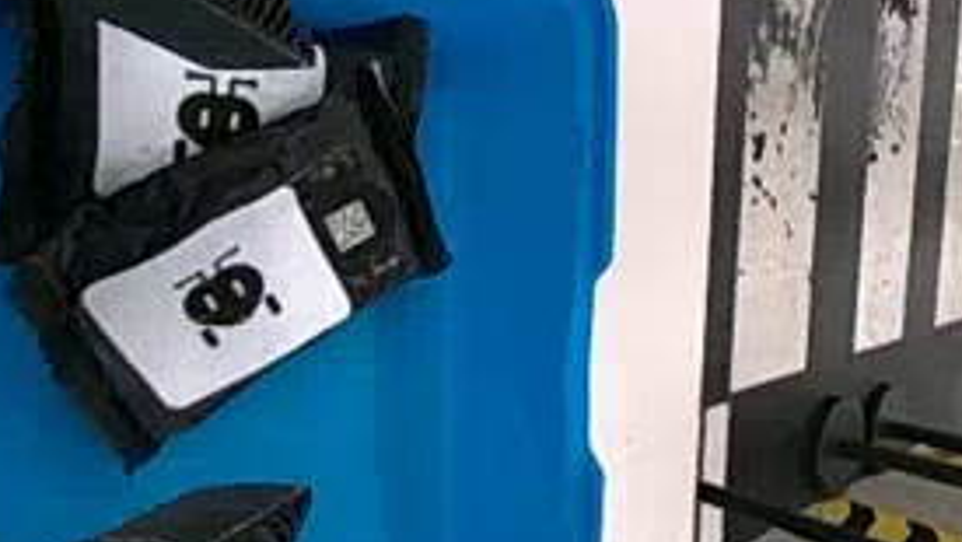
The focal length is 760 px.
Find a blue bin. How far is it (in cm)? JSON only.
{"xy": [421, 414], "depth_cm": 34.3}
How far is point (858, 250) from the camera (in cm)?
242.9
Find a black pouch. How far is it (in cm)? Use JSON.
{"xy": [204, 271], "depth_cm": 23.2}
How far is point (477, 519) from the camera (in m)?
0.348
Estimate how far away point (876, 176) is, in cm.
247.2
